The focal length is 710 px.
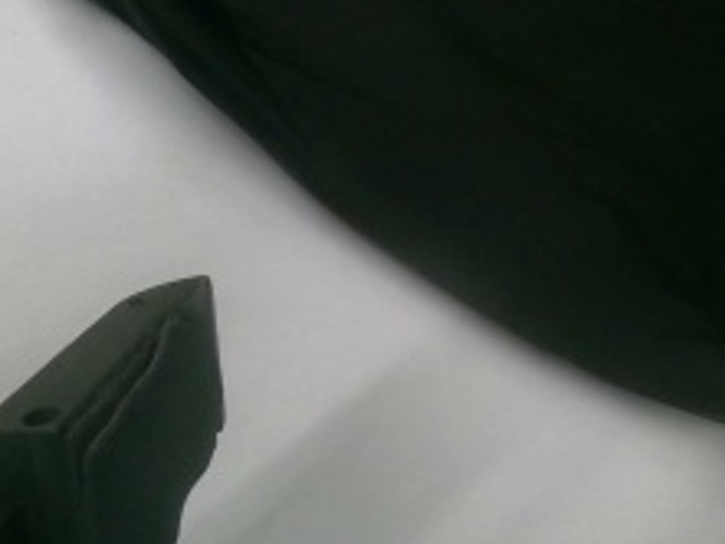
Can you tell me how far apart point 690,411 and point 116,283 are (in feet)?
0.410

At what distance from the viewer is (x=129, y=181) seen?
16.9cm

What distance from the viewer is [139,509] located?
0.076 meters

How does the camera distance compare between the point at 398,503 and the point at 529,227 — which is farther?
the point at 529,227

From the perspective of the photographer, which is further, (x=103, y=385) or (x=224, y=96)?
(x=224, y=96)

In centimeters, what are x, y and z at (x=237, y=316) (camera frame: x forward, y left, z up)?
(15.3, 2.6, -0.9)

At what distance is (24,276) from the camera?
155 mm

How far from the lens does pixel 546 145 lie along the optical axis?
176 mm

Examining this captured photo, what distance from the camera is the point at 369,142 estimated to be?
0.566 ft

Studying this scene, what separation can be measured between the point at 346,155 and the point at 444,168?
0.024m

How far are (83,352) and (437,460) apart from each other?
3.17 inches

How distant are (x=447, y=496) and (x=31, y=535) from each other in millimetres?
85

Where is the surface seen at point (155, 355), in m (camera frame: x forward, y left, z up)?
(0.080, 0.022, -0.009)

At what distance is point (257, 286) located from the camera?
0.157 meters

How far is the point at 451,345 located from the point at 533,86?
0.077 meters

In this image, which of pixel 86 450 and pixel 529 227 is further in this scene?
pixel 529 227

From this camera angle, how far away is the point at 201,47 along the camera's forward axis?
18.4 cm

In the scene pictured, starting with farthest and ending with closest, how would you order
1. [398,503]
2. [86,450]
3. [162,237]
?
[162,237] → [398,503] → [86,450]

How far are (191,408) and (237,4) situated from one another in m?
0.134

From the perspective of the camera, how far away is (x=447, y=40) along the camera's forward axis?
18.9cm

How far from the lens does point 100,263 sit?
6.20 inches

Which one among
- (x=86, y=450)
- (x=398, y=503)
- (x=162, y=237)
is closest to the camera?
(x=86, y=450)

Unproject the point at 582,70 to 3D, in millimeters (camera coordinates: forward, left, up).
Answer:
(188, -60, 55)
